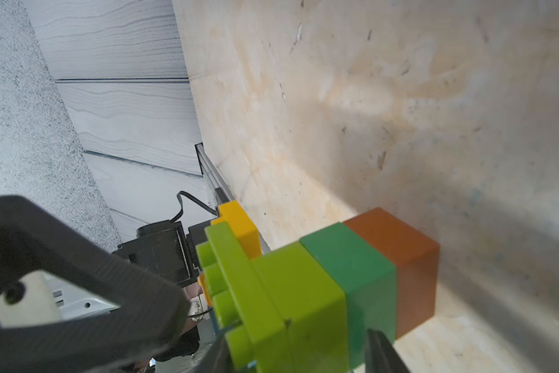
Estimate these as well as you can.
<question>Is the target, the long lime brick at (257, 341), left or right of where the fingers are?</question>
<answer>left</answer>
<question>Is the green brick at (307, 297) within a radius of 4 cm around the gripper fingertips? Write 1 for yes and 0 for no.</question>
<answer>1</answer>
